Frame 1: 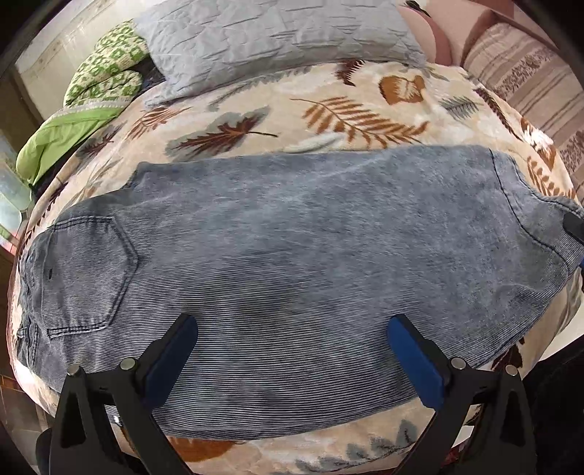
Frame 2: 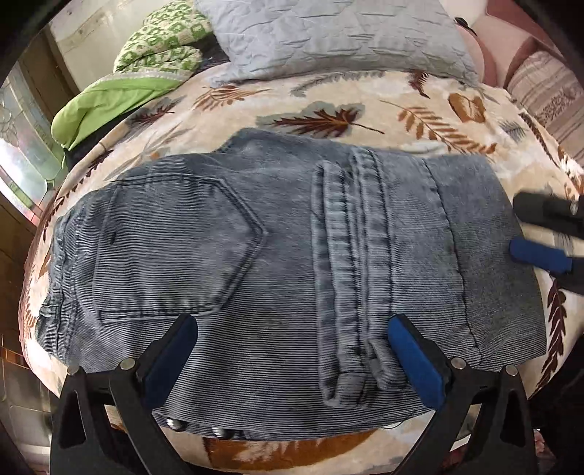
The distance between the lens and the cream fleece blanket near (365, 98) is 27.3 centimeters.
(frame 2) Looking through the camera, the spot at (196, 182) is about 15.6 centimeters away.
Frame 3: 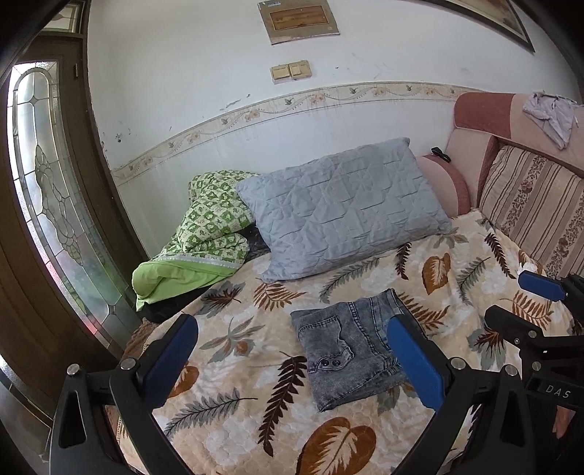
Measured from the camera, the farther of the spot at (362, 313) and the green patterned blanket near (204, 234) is the green patterned blanket near (204, 234).
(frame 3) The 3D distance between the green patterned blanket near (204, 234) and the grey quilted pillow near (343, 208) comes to 45.6 centimeters.
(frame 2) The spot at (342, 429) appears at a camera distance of 9.1 centimeters.
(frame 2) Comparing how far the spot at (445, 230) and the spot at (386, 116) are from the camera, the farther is the spot at (386, 116).
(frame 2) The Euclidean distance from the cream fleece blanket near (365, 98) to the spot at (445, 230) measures 26.4 centimeters.
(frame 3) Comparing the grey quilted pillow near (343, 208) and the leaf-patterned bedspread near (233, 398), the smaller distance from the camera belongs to the leaf-patterned bedspread.
